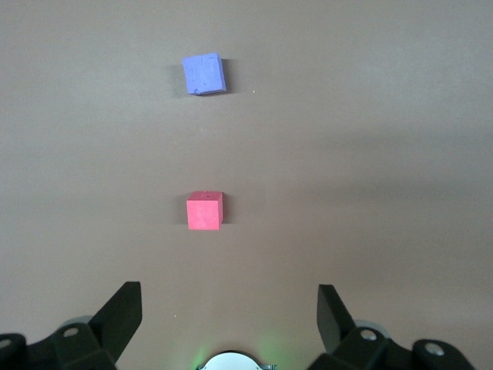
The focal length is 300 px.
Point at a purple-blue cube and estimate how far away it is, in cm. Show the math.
Position in the image: (205, 74)
Edges: (201, 55), (207, 94)
Size in the image = sqrt((207 - 201)^2 + (94 - 55)^2) = 39 px
True size: about 6.3 cm
Depth = focal length * true size / size in the image = 300 * 6.3 / 39 = 48.5 cm
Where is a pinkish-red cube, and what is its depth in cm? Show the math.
Position in the image: (205, 210)
Edges: (204, 191), (204, 230)
Size in the image = 230 - 191 = 39 px
True size: about 7.6 cm
Depth = focal length * true size / size in the image = 300 * 7.6 / 39 = 58.5 cm
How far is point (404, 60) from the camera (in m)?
0.538
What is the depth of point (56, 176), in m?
0.619
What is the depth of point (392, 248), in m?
0.632
